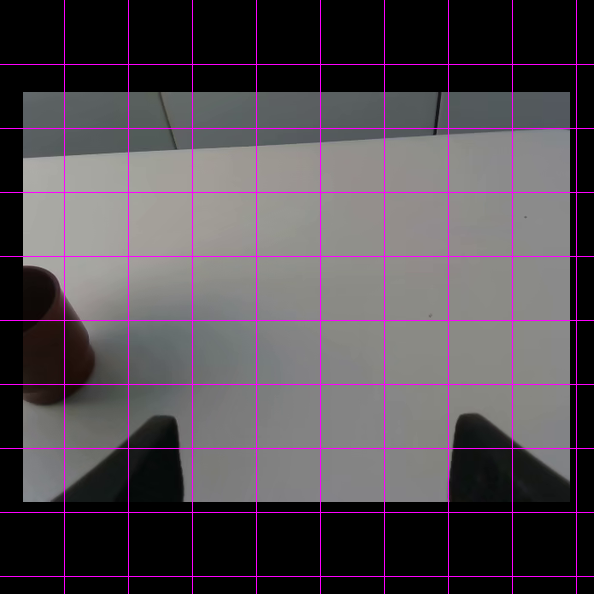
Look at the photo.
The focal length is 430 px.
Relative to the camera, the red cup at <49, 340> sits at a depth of 334 millimetres.
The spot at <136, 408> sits 372 millimetres from the camera.
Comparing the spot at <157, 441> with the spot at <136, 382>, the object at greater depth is the spot at <136, 382>.
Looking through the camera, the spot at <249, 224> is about 521 millimetres away.
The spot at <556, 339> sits 389 millimetres from the camera.
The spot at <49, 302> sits 374 millimetres from the camera.
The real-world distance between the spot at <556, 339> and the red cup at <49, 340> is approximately 429 millimetres.
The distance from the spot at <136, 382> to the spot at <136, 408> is 25 millimetres.
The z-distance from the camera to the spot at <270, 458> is 335 millimetres.
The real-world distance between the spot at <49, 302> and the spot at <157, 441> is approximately 337 millimetres.
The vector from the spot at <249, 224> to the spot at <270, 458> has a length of 281 millimetres.
